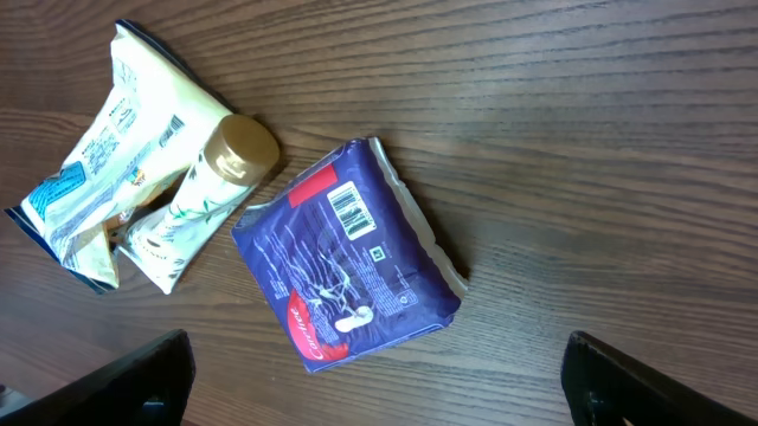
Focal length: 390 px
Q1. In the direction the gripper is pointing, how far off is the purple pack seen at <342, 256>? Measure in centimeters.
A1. 13.3

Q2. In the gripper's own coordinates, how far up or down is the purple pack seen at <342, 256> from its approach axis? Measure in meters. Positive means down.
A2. 0.053

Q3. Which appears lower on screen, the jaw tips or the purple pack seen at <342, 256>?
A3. the jaw tips

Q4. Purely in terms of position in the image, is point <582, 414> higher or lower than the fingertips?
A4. lower

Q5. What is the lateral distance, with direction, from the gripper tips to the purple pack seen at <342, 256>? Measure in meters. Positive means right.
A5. -0.021

